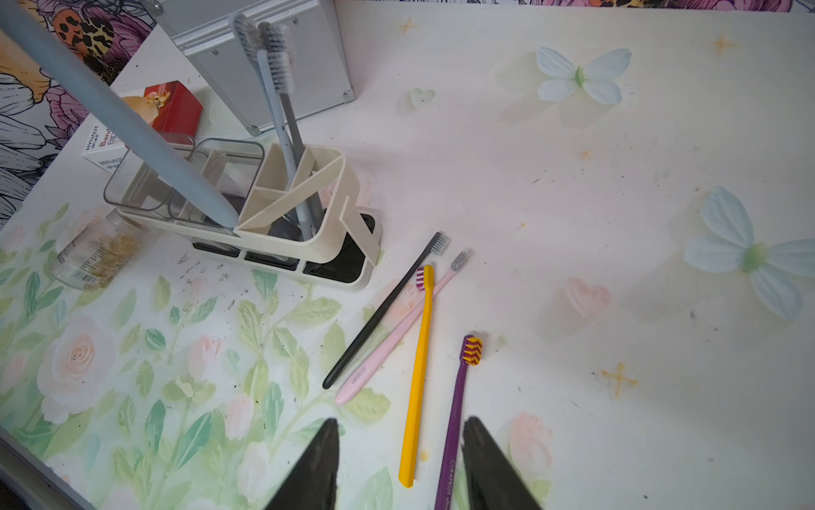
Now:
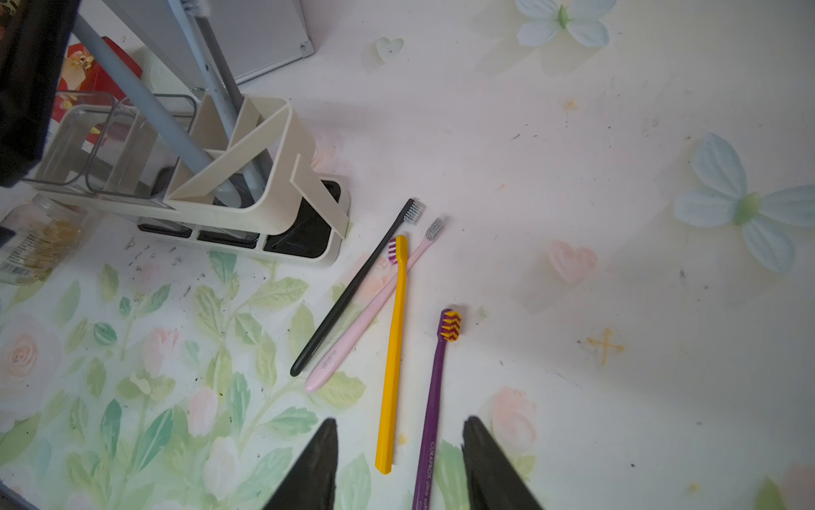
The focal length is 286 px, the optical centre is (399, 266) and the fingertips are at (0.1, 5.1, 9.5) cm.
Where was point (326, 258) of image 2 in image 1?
[359, 283]
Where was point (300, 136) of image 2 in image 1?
[350, 181]
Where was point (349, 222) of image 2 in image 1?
[380, 251]
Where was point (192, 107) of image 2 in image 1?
[261, 152]
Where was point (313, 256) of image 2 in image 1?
[347, 280]
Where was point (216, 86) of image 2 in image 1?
[287, 141]
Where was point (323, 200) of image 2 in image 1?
[361, 233]
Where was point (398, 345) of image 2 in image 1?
[422, 366]
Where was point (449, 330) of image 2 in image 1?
[471, 355]
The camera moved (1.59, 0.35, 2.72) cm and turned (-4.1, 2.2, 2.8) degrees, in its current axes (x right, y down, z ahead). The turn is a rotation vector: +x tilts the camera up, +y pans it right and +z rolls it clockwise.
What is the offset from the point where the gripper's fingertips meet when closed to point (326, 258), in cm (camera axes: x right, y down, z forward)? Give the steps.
Same point in image 1: (359, 283)
Lens distortion: small
Corrected for the turn = (359, 283) rotated by (4.1, -2.2, -2.8) degrees = (348, 265)
Disparity in x = 348 - 326 = 22 px
Pixels from centre = 348 - 399 = -51 px
Depth = (focal length * move right - pixels from centre * move ahead) / disparity = (286 * 1.59 - (-51) * 2.72) / 22 = (454.74 - (-138.72)) / 22 = 593.46 / 22 = 27.0 cm
Right of the camera = (x - centre x) * depth / focal length = (326 - 399) * 27.0 / 286 = -6.9 cm
Down from the camera = (y - centre y) * depth / focal length = (258 - 266) * 27.0 / 286 = -0.8 cm
From the fingertips = (right, down, depth) - fingertips = (-6.9, -0.8, 27.0) - (0.1, 5.1, 9.5) = (-7.0, -5.9, 17.5) cm
Would the fingertips close on that exact spot? no
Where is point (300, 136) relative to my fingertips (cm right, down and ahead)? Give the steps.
Same point in image 1: (350, 181)
Lens distortion: small
Corrected for the turn = (350, 181) rotated by (4.1, -2.2, -2.8) degrees = (333, 160)
Disparity in x = 333 - 300 = 33 px
Pixels from centre = 333 - 399 = -66 px
Depth = (focal length * move right - pixels from centre * move ahead) / disparity = (286 * 1.59 - (-66) * 2.72) / 33 = (454.74 - (-179.52)) / 33 = 634.26 / 33 = 19.2 cm
Right of the camera ~ -6.7 cm
Down from the camera ~ -8.1 cm
From the fingertips = (right, down, depth) - fingertips = (-6.7, -8.1, 19.2) - (0.1, 5.1, 9.5) = (-6.8, -13.2, 9.7) cm
Would the fingertips close on that exact spot? no
